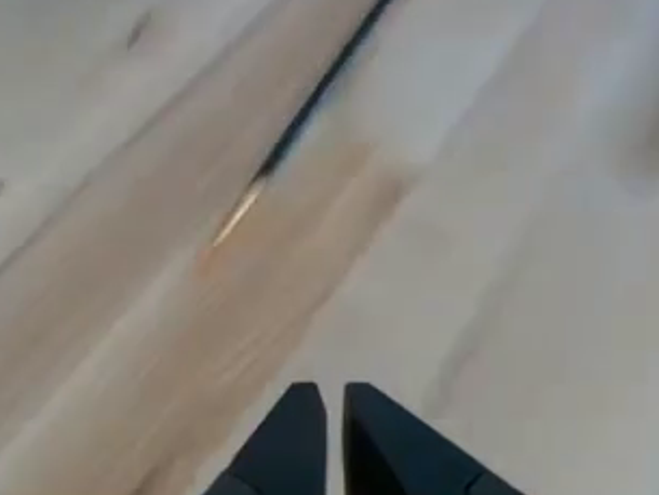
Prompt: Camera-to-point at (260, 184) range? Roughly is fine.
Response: 220 mm

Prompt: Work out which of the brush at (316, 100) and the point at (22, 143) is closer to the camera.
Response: The point at (22, 143)

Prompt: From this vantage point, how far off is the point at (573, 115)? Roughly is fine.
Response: 289 mm

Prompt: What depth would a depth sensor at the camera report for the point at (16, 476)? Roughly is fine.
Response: 161 mm

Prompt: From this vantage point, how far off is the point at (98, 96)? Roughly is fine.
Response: 210 mm

